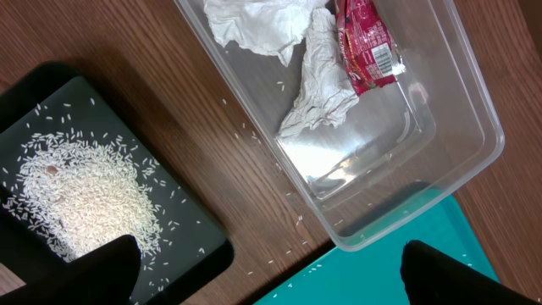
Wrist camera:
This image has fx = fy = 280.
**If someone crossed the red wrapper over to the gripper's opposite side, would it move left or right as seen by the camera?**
left

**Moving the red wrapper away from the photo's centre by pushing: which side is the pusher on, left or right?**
left

